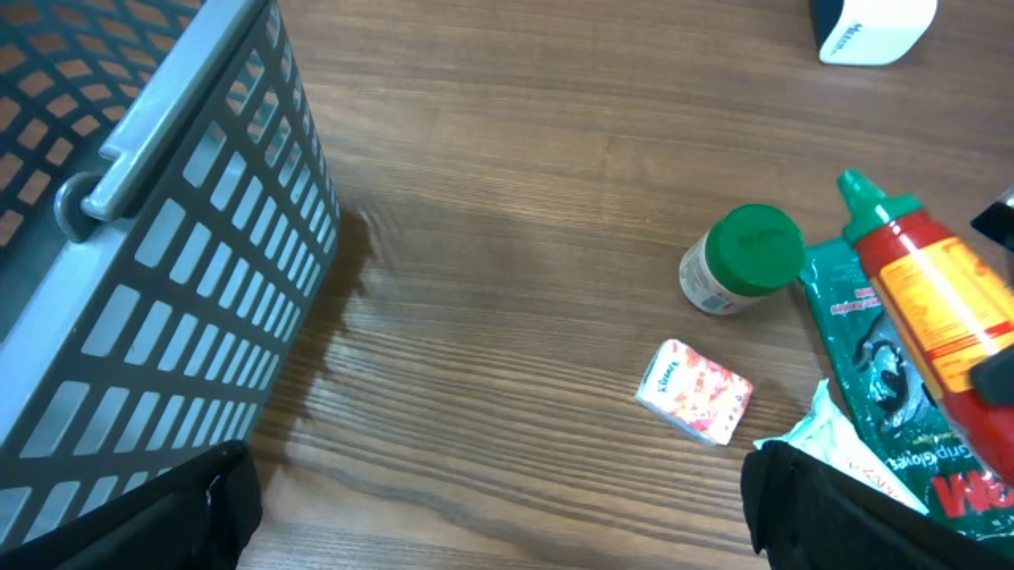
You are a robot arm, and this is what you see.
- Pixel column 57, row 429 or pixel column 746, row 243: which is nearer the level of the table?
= pixel column 746, row 243
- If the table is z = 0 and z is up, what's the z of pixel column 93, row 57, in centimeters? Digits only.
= 11.7
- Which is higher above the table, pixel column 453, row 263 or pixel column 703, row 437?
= pixel column 703, row 437
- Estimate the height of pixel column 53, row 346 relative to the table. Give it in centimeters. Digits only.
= 26.9
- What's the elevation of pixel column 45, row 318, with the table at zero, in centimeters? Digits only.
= 27.1
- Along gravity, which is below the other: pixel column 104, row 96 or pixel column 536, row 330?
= pixel column 536, row 330
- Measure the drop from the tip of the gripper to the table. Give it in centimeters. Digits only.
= 32.2
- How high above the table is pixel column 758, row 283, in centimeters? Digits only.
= 8.1
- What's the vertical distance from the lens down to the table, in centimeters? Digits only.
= 42.3
